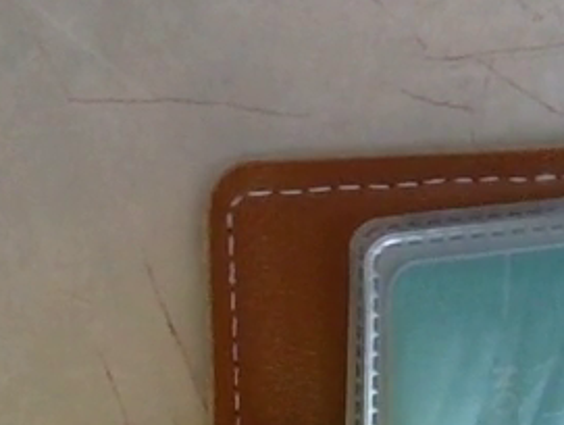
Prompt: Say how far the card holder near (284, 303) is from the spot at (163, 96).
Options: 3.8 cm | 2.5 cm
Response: 2.5 cm

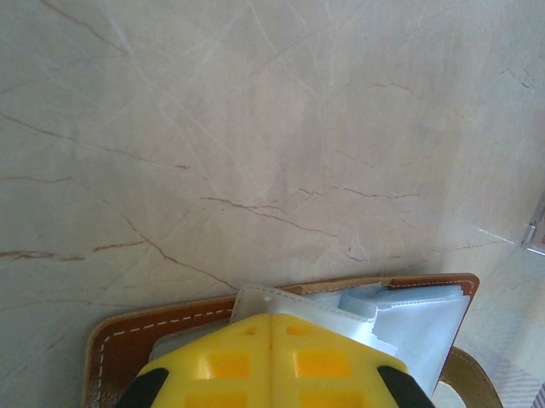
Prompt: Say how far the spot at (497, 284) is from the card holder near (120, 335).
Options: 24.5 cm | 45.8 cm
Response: 24.5 cm

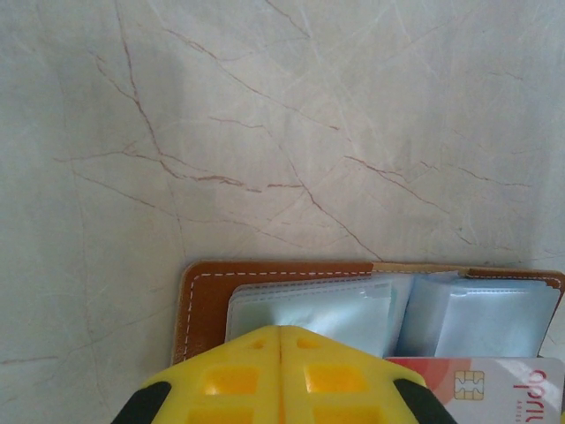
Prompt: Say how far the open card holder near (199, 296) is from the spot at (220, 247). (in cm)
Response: 1.3 cm

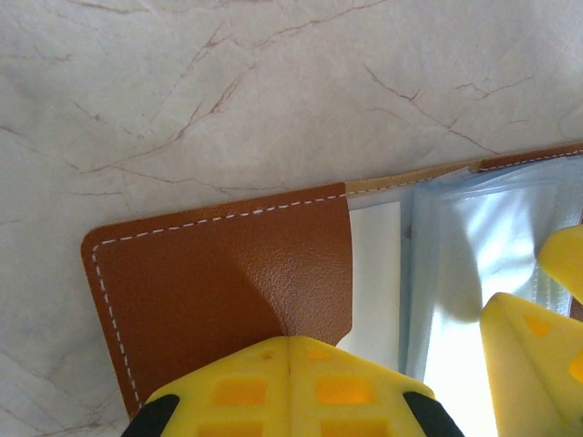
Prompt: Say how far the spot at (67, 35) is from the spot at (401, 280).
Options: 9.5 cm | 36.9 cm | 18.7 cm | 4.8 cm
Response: 9.5 cm

